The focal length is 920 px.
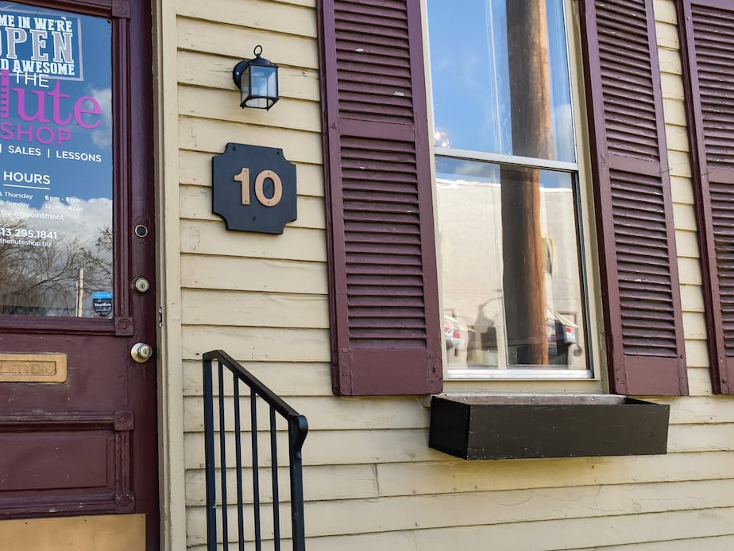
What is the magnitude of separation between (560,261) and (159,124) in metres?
1.71

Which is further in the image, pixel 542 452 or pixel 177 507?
pixel 542 452

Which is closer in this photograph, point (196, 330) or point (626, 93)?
point (196, 330)

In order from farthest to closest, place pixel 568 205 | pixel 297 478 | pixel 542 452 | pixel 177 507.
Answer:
pixel 568 205 → pixel 542 452 → pixel 177 507 → pixel 297 478

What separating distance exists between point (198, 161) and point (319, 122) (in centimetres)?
49

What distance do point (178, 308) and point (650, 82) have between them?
2367 mm

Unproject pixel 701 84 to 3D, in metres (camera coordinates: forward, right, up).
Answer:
(4.25, 1.49, 0.85)

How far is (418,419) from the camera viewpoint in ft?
10.7

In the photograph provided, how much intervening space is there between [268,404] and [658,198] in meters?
2.13

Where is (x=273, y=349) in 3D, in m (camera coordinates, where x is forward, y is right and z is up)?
(3.03, -0.31, -0.25)

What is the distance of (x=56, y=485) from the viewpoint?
8.89 ft

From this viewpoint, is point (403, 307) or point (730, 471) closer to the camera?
point (403, 307)

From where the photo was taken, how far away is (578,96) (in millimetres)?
3913

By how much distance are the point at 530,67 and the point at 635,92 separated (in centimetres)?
49

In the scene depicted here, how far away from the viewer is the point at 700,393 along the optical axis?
155 inches

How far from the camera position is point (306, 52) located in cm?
328

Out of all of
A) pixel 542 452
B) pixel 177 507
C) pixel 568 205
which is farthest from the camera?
pixel 568 205

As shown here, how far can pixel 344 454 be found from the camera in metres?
3.08

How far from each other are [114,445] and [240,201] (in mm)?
886

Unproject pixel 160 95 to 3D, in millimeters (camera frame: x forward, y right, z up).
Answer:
(2974, -679, 589)

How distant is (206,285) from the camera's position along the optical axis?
295cm

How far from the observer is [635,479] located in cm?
368

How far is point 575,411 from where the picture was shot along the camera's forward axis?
3340mm
